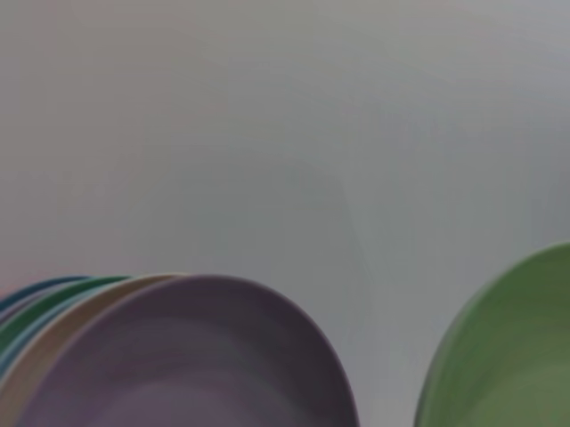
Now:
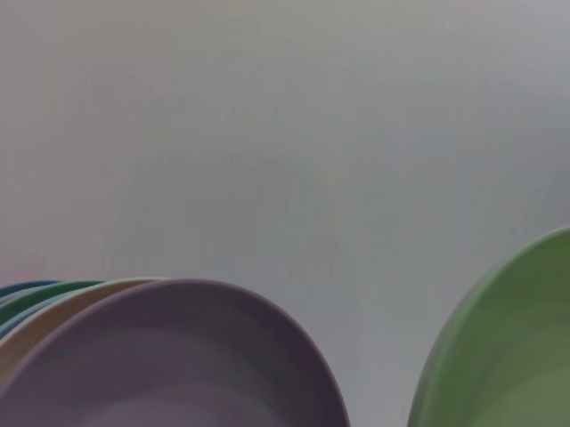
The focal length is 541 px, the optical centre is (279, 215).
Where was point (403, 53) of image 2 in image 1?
[420, 69]
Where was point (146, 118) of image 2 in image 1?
[176, 128]
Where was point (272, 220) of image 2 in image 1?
[291, 225]
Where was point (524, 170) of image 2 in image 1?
[536, 183]
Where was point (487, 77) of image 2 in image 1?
[502, 93]
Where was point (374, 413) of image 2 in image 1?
[385, 412]
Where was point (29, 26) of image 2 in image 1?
[72, 42]
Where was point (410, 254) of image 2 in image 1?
[423, 261]
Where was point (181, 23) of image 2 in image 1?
[211, 40]
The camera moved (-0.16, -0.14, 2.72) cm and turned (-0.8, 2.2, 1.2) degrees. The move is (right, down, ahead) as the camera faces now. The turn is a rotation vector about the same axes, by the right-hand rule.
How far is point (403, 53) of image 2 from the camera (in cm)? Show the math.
Match in image 1: (420, 69)
Lens distortion: small
With the camera's turn undone = (420, 69) rotated by (0.8, -2.2, -1.2) degrees = (395, 60)
Shift in x = 395 - 403 = -8 px, too small to triangulate
Depth ≈ 49.6 cm
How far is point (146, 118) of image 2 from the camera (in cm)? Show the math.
Match in image 1: (176, 128)
Lens distortion: small
With the camera's turn undone = (176, 128) rotated by (0.8, -2.2, -1.2) degrees = (152, 122)
Shift in x = 152 - 146 = 6 px, too small to triangulate
Depth ≈ 43.2 cm
